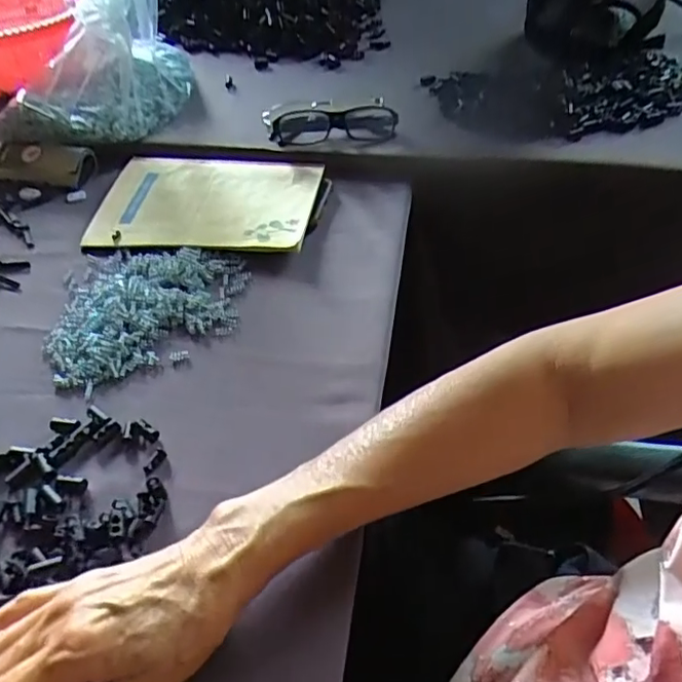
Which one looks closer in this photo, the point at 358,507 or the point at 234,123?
the point at 358,507

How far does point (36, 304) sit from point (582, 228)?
0.523m

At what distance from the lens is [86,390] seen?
437mm

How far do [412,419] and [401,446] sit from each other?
0.056ft

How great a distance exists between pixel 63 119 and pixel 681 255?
2.202 ft

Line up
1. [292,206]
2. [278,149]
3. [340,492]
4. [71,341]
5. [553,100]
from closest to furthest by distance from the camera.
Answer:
[340,492]
[71,341]
[292,206]
[278,149]
[553,100]

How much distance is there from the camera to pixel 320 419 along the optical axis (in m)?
0.415

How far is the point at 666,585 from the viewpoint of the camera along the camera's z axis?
26.9 cm

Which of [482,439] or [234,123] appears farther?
[234,123]

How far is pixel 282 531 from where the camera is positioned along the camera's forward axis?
11.80 inches

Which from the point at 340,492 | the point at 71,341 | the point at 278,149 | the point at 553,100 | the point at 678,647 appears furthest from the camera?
the point at 553,100

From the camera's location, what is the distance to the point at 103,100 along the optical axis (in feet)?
2.211

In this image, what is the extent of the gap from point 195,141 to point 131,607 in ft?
1.814

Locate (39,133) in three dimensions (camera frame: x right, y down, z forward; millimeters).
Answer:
(-323, -223, 646)

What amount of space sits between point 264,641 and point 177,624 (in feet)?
0.215

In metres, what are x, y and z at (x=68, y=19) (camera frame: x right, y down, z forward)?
(-0.305, -0.360, 0.676)

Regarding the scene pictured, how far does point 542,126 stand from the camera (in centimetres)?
73.7

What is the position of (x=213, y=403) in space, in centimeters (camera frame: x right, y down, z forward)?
(-9.1, 4.4, 43.0)

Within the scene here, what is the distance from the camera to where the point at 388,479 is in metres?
0.319

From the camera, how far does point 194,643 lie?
10.75 inches

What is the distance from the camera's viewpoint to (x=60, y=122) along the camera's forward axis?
2.092ft

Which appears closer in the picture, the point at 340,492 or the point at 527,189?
the point at 340,492

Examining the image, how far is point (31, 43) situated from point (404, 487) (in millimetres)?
695
